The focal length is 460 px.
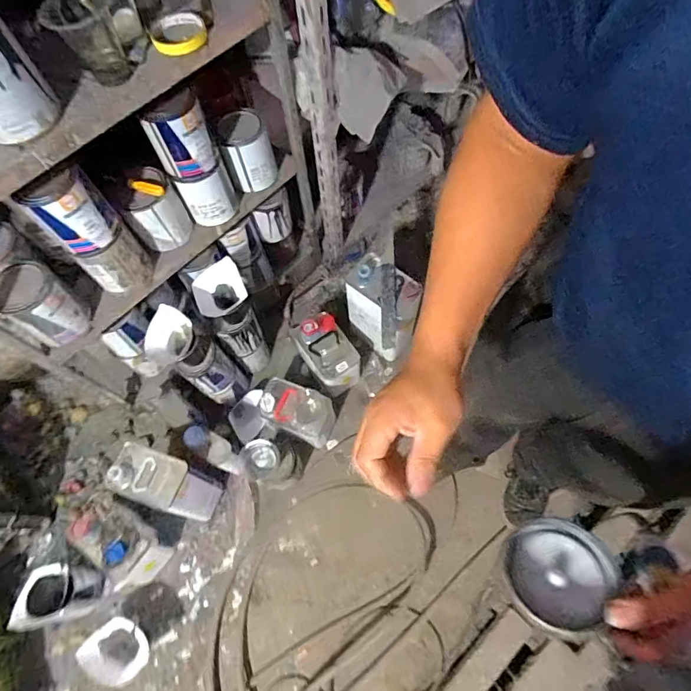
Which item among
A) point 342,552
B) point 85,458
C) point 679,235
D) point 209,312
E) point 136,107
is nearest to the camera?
point 679,235

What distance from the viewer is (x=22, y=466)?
127.7 centimetres

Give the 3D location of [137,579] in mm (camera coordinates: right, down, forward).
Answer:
(-521, 585, 1138)

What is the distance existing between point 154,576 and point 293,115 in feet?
3.78

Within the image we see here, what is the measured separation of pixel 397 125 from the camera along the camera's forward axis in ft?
4.66

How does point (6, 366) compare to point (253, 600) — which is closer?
point (253, 600)

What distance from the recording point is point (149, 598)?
113.6cm

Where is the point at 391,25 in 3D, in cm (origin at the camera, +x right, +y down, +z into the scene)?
(10.1, -70.9, 100.9)

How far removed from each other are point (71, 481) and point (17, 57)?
1.08m

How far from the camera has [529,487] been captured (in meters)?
1.17

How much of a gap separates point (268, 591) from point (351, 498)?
12.03 inches

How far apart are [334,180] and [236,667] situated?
1.22m

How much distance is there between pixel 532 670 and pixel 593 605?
2.795 ft

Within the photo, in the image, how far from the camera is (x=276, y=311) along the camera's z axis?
1420mm

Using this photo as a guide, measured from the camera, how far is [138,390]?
1277mm

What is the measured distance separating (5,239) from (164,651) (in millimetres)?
986

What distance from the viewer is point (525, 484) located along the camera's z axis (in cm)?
116.4

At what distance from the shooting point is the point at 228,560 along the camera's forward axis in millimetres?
1179

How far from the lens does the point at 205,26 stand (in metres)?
0.72

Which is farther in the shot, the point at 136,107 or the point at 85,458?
the point at 85,458

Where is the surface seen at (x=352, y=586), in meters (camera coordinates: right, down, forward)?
(0.017, 0.607, 1.144)

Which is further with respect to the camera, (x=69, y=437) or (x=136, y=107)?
(x=69, y=437)

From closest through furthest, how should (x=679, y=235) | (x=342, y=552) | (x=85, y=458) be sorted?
(x=679, y=235) → (x=342, y=552) → (x=85, y=458)
